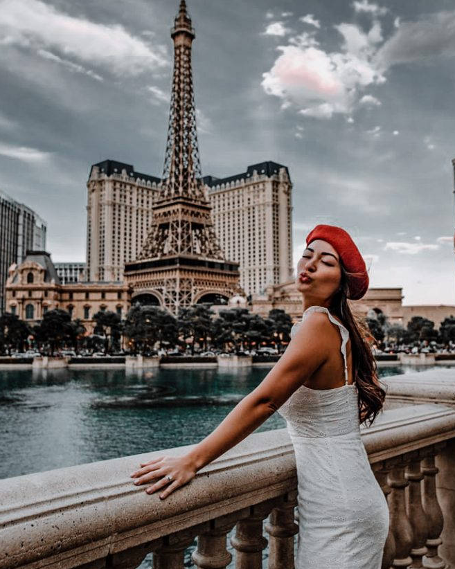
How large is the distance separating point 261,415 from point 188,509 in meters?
0.53

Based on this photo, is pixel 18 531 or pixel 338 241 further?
pixel 338 241

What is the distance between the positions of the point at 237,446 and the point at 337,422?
639mm

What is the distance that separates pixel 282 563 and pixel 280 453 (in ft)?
2.27

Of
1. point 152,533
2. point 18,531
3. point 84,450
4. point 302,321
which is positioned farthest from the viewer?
point 84,450

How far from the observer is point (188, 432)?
88.7ft

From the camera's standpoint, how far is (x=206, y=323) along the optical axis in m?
77.9

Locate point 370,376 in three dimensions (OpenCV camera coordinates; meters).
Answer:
(0.77, 0.50, 2.97)

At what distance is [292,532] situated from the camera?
3.23 metres

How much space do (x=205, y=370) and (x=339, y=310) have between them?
6450 cm

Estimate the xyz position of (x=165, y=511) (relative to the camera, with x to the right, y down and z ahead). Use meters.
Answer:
(-0.27, 0.98, 2.43)

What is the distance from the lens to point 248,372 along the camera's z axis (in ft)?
203

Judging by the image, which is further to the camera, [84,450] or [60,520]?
[84,450]

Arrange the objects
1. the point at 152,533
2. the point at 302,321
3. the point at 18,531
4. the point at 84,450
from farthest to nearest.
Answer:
the point at 84,450 > the point at 302,321 > the point at 152,533 > the point at 18,531

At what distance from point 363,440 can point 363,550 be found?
111 centimetres

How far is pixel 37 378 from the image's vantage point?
55459 mm

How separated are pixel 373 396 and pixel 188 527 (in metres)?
1.16

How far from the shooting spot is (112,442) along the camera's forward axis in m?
25.2

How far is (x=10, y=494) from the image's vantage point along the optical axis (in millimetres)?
2167

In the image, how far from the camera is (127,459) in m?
2.64

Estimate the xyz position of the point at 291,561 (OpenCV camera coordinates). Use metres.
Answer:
(0.38, 1.61, 3.24)

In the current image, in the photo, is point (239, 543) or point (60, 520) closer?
point (60, 520)

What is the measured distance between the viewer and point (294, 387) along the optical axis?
8.53ft
